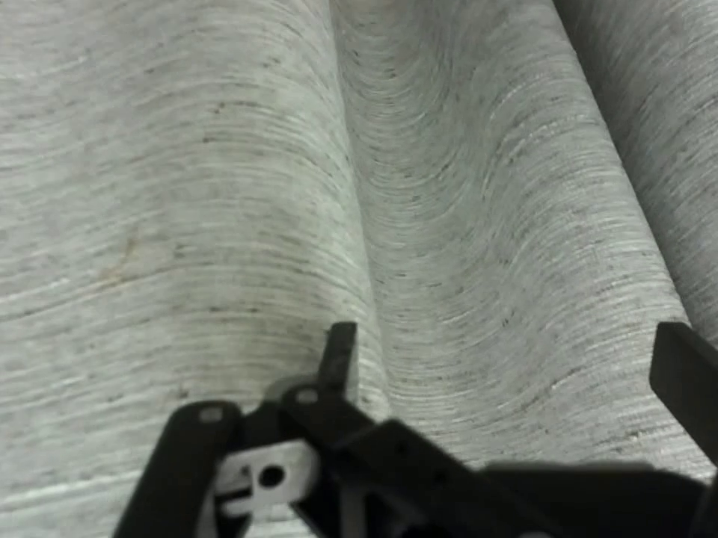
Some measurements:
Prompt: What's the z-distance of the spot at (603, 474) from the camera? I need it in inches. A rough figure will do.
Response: 4 in

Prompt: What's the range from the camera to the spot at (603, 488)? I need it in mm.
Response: 88 mm

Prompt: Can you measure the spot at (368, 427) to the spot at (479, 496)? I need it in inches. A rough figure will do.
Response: 1 in

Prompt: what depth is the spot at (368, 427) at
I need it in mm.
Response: 100 mm

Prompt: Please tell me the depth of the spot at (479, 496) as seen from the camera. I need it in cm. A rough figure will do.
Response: 8 cm

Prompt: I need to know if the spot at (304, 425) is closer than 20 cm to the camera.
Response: Yep

